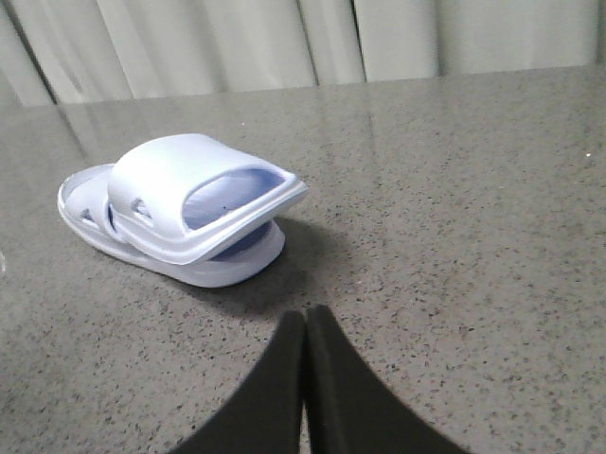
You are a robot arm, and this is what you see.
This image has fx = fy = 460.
How far away from the viewer does the point at (298, 387) sit, in cm? Return JSON.
Answer: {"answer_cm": 8.0}
Quick one: depth of the point at (130, 29), in cm? Return JSON.
Answer: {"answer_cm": 75.2}
Say the depth of the point at (459, 217). [cm] Return JSON.
Answer: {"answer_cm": 33.6}
Roughly how far is the point at (298, 387) from the point at (459, 217) in the actual scene, in cm? Return JSON.
Answer: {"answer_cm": 28.1}
If I drew a straight line from the point at (41, 248) to the point at (229, 217), how long would it be, in cm? Return JSON.
Answer: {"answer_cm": 27.6}
quick check: the point at (229, 217) or the point at (499, 137) closer to cam? Return JSON.
Answer: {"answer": "point at (229, 217)"}
